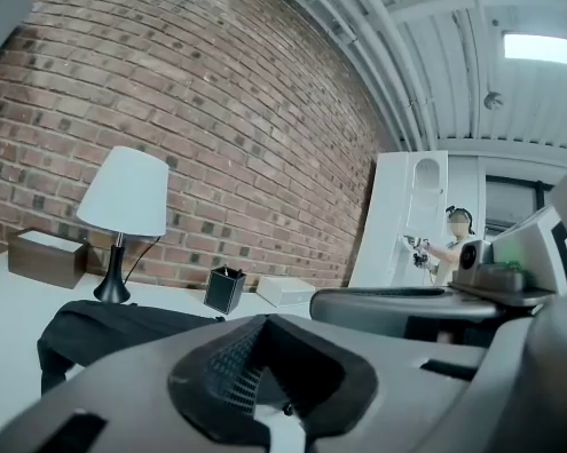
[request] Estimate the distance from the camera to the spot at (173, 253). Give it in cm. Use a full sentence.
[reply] The scene depth at the spot at (173, 253) is 50.2 centimeters.
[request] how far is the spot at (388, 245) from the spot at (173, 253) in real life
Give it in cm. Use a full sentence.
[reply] The 3D distance between the spot at (173, 253) and the spot at (388, 245) comes to 131.0 centimeters.
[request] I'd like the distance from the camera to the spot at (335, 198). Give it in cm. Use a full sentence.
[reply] The spot at (335, 198) has a depth from the camera of 107.6 centimeters.
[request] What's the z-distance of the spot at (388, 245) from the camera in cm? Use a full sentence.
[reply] The spot at (388, 245) has a depth from the camera of 117.0 centimeters.
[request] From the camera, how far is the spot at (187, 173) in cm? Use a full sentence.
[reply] Along the camera's viewing axis, the spot at (187, 173) is 49.8 centimeters out.
